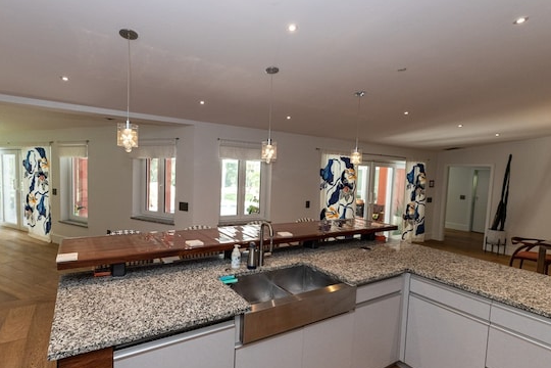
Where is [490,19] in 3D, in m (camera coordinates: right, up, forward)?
(1.20, 0.92, 1.69)

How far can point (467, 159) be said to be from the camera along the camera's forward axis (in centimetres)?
710

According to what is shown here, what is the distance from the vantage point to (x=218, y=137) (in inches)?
162

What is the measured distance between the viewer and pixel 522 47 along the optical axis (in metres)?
2.07

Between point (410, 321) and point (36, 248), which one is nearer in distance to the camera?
point (410, 321)

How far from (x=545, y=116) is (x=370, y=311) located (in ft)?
13.7

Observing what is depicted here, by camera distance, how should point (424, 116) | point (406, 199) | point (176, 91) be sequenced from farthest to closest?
point (406, 199)
point (424, 116)
point (176, 91)

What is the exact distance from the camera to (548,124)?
4.78 meters

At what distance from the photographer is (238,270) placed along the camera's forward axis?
78.3 inches

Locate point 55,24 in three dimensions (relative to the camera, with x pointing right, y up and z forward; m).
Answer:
(-1.28, 0.93, 1.60)

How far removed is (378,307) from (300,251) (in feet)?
2.50

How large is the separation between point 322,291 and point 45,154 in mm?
6310

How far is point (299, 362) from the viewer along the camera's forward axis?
172cm

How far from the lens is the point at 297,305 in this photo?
5.42ft

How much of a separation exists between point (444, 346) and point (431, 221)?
6158 millimetres

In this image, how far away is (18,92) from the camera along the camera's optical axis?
2707mm

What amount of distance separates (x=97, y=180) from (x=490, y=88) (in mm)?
5605

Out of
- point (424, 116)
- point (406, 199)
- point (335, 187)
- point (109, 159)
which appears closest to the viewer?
point (424, 116)

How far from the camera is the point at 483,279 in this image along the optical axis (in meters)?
2.06

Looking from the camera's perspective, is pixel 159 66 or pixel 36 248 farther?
pixel 36 248

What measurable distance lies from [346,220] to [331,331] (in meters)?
1.77

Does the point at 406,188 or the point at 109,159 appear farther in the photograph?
the point at 406,188

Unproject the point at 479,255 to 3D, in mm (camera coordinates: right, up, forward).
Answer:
(4282, -1510, 6213)
